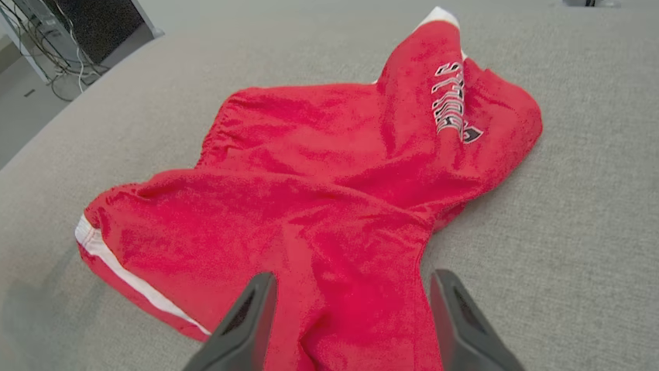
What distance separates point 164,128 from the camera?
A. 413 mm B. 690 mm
A
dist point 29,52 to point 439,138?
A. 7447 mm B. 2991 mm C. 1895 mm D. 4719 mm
C
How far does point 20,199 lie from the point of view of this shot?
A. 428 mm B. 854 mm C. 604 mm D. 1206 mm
A
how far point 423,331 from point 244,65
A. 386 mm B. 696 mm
A
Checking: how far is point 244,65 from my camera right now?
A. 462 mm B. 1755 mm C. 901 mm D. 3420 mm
A
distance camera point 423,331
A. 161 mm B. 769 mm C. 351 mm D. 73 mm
A
